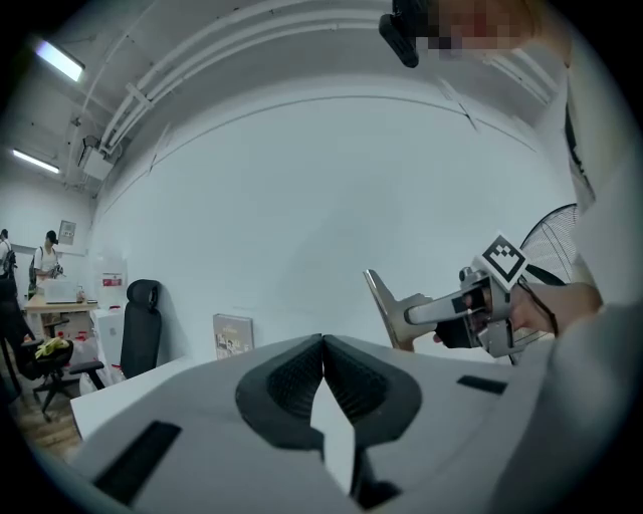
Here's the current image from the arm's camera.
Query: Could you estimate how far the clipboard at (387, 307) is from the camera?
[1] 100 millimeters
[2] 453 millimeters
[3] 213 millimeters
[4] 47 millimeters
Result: 3
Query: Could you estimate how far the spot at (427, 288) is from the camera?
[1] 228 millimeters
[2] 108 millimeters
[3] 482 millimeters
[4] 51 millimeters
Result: 3
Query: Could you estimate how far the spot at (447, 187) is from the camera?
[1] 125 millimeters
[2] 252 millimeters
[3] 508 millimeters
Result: 3
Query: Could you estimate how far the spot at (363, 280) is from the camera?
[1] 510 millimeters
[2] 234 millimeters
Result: 1
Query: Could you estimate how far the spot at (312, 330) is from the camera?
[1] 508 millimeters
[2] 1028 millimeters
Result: 1
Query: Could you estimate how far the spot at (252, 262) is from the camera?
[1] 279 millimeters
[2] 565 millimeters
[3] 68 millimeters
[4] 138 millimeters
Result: 2
